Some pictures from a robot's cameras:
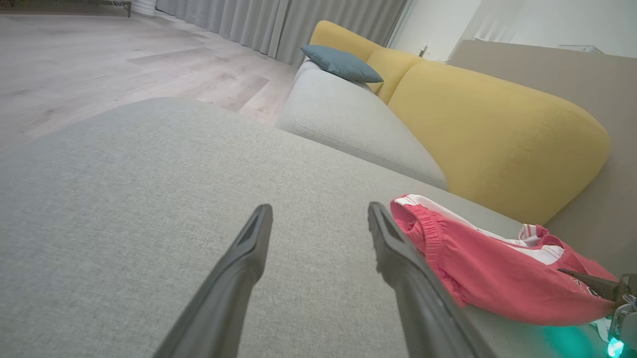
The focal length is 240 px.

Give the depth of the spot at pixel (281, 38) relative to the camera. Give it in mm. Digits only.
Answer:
3371
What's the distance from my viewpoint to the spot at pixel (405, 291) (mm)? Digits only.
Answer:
72
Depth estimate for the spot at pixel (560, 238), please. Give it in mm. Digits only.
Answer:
722
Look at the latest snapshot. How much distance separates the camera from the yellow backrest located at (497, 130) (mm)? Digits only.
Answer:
709
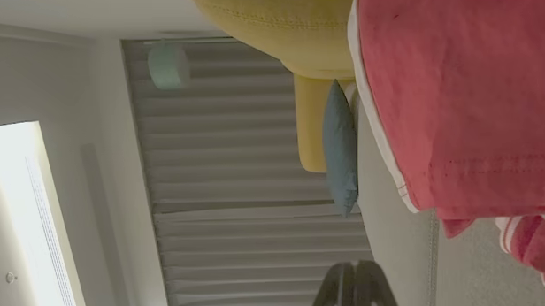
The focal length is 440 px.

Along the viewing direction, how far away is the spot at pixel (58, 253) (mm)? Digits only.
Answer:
3171
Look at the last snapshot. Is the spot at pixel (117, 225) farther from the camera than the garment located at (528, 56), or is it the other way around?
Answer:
spot at pixel (117, 225)
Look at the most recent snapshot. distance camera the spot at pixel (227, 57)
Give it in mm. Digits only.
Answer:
3970
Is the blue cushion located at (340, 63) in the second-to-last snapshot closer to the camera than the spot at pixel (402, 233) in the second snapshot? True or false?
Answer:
false
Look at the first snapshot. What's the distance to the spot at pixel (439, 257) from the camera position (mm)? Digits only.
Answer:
249
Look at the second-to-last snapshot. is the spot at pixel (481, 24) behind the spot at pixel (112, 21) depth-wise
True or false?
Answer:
false
